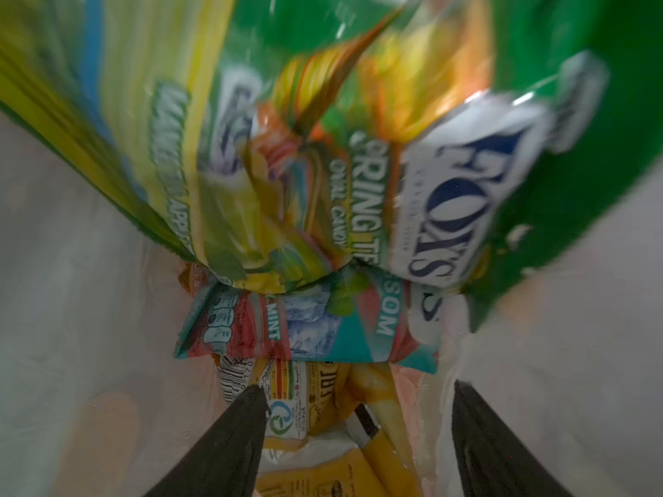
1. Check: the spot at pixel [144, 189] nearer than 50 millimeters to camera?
no
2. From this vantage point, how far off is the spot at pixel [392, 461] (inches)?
5.5 inches
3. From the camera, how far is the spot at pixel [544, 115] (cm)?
5.7 centimeters
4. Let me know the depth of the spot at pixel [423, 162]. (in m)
0.071 meters
